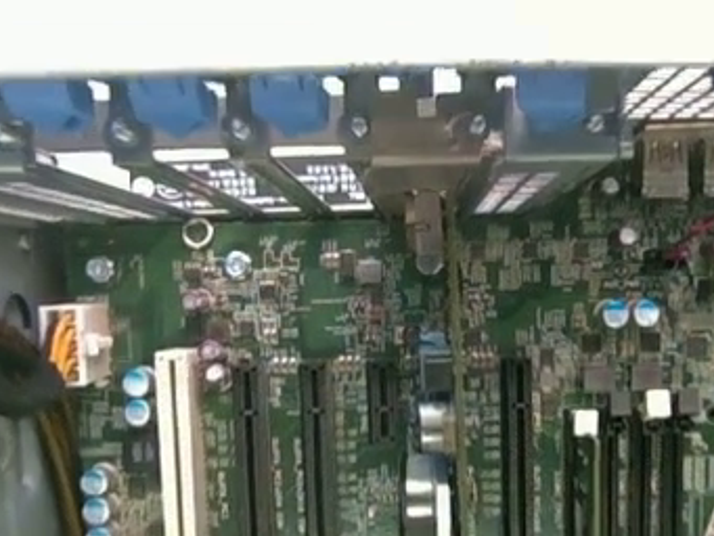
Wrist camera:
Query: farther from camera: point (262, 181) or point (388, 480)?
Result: Point (388, 480).
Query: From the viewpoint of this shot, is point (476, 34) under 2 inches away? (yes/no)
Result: No.
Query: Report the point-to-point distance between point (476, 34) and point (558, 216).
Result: 6.1 inches.
